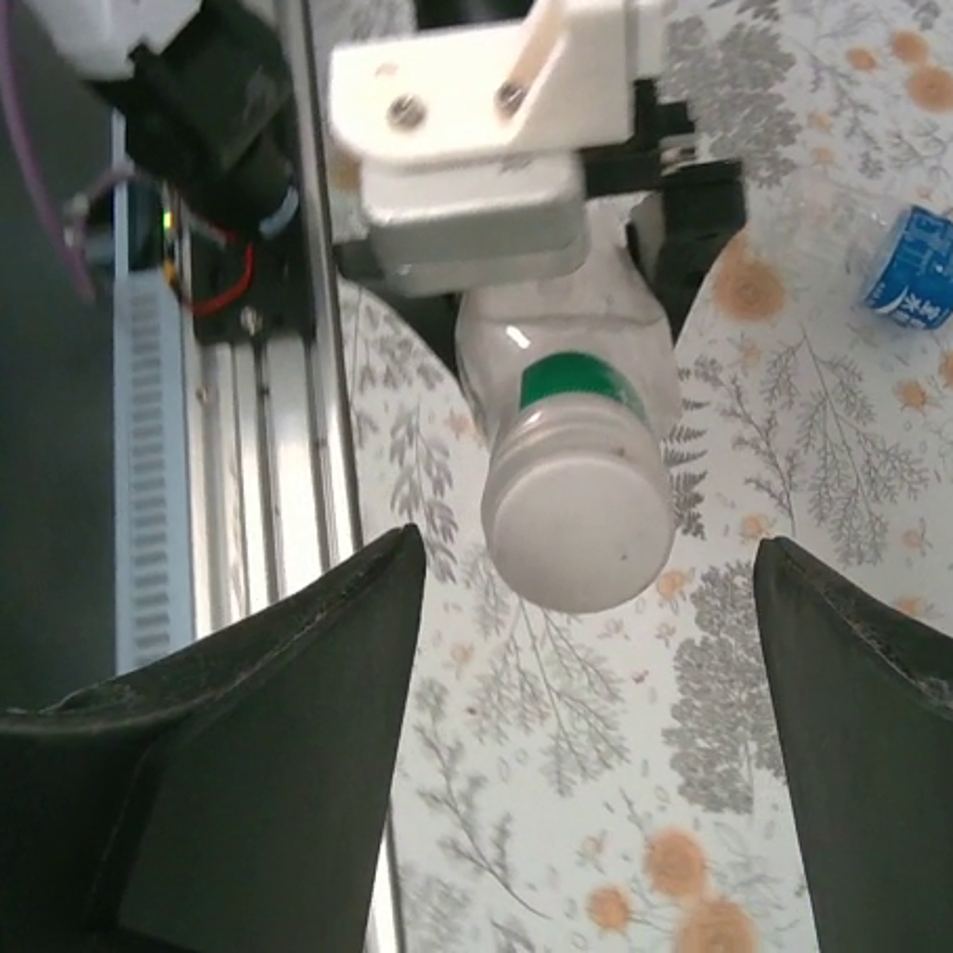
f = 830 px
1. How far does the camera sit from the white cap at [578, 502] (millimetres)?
About 166 mm from the camera.
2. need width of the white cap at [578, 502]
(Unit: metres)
My estimate is 0.039 m.
